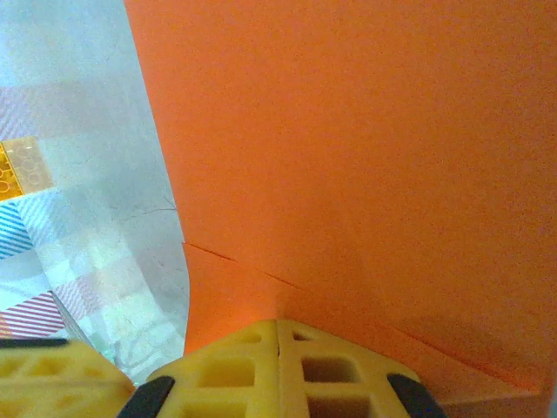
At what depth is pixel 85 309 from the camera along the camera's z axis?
1.182 ft

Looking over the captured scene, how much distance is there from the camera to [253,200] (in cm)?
8.2

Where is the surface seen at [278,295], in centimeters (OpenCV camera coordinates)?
(0.1, 2.2, 8.7)

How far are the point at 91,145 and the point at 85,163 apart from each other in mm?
21

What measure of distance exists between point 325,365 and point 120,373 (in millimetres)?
65

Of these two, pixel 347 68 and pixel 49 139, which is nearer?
pixel 347 68

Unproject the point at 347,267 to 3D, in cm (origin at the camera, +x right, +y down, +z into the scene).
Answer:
(1.4, 1.1, 6.8)

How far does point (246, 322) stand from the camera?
4.12 inches

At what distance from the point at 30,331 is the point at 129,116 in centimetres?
67.4

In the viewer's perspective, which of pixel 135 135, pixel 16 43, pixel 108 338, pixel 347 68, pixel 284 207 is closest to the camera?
pixel 347 68

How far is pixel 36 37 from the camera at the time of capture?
0.16 metres

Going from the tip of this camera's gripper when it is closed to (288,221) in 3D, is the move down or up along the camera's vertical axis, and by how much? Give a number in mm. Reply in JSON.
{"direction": "up", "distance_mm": 33}

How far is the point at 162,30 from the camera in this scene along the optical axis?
85 millimetres

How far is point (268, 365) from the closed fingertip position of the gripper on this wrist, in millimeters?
26

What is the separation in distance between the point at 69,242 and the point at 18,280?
406 millimetres

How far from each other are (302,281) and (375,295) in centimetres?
1.9

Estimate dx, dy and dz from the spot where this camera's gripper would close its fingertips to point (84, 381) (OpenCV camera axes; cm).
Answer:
(-5.5, 1.3, 0.2)

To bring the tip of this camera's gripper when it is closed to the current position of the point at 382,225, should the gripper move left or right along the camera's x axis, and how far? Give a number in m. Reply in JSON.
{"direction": "right", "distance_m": 0.017}

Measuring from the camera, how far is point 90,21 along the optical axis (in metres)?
0.11

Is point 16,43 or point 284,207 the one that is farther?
point 16,43

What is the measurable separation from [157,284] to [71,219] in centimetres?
13.3

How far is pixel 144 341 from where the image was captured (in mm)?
215

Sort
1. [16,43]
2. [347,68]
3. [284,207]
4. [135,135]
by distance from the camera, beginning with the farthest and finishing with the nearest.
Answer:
[16,43] → [135,135] → [284,207] → [347,68]

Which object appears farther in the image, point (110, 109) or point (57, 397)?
point (110, 109)

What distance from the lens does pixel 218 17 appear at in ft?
0.23

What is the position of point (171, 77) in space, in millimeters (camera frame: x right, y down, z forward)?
(-27, -35, 89)

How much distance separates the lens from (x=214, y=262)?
0.10 meters
